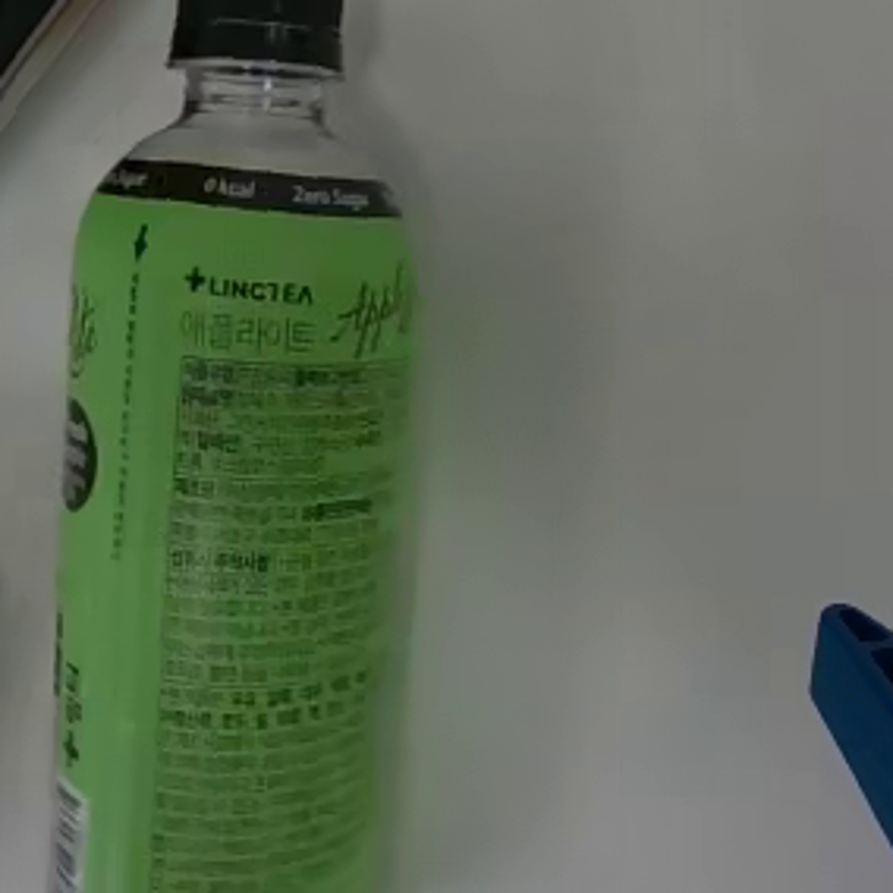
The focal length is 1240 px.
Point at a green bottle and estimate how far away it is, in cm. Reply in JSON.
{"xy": [240, 334], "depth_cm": 20.0}
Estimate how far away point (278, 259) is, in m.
0.201
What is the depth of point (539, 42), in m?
0.236
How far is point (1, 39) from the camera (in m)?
0.244
